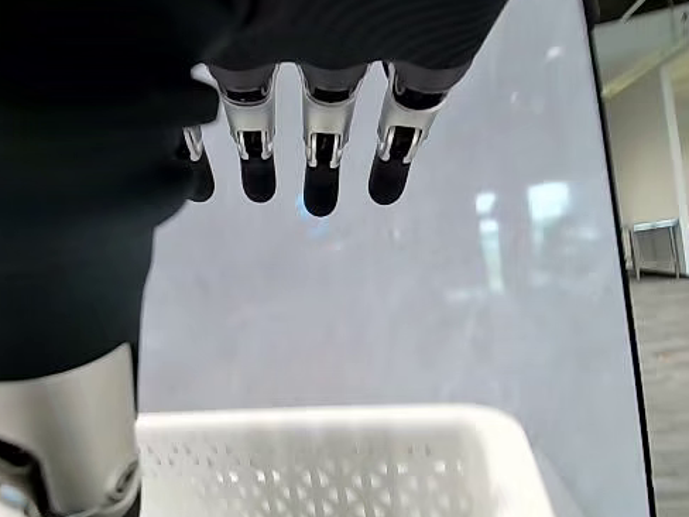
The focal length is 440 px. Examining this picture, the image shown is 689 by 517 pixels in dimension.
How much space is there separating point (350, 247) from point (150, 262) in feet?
1.54

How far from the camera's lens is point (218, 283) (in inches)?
21.77

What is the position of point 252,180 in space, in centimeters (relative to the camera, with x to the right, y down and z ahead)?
(-3.6, -3.0, 17.1)

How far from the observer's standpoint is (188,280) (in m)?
0.56

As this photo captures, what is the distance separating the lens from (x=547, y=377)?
51.7cm

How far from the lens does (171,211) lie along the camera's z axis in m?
0.07

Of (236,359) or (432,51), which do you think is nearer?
(432,51)

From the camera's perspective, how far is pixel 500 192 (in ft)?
1.73

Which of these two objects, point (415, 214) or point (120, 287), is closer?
point (120, 287)

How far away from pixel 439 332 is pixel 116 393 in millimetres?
487

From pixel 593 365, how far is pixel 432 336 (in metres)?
0.17

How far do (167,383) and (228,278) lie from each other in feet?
0.53

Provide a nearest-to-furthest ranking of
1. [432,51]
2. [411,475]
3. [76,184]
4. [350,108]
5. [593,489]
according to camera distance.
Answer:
1. [76,184]
2. [432,51]
3. [350,108]
4. [411,475]
5. [593,489]

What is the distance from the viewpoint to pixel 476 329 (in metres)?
0.53

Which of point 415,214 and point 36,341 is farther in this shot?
point 415,214

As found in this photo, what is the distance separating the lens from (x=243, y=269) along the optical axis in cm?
55.1

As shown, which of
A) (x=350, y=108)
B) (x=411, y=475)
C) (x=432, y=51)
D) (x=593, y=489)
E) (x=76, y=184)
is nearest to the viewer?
(x=76, y=184)

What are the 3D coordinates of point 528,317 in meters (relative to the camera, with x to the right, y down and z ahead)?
(0.204, 0.067, 0.522)

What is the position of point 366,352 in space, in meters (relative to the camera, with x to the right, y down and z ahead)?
(0.025, 0.114, 0.535)

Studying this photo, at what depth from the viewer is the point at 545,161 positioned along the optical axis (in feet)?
1.72

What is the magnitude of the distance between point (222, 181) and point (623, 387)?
0.51 metres

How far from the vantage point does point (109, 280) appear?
0.06 metres

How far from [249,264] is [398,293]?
0.614 ft
